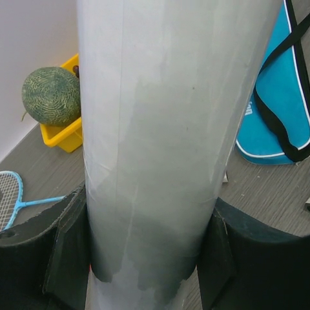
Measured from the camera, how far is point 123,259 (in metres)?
0.099

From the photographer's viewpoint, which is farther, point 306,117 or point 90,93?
point 306,117

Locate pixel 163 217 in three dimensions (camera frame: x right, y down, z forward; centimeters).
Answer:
(0.3, 2.1, 8.6)

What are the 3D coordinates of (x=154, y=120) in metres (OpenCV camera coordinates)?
(0.000, -0.009, 0.069)

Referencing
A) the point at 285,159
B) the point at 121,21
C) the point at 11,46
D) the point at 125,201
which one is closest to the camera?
the point at 121,21

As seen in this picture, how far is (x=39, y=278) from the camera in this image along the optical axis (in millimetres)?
67

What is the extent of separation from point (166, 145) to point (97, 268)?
0.074 metres

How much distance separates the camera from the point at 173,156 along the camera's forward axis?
0.243 feet

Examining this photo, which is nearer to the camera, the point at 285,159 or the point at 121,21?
the point at 121,21

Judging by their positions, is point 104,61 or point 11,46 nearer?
point 104,61

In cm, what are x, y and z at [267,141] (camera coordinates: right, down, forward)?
(15.7, -1.9, 35.9)

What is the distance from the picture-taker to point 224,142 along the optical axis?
3.05 inches

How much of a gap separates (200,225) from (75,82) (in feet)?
1.527

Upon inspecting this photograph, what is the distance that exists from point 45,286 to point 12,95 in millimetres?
658

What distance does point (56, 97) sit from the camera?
1.520 ft

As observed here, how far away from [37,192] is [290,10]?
2.029 feet

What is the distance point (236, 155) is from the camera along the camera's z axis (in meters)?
0.387

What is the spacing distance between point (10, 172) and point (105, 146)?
588 mm

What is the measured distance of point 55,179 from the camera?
51.7 cm

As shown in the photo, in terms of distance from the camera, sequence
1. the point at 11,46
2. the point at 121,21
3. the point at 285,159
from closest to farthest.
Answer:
the point at 121,21 → the point at 285,159 → the point at 11,46

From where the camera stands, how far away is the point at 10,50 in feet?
1.875

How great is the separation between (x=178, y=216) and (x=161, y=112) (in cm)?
3.8

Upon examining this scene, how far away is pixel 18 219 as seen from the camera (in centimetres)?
49.4
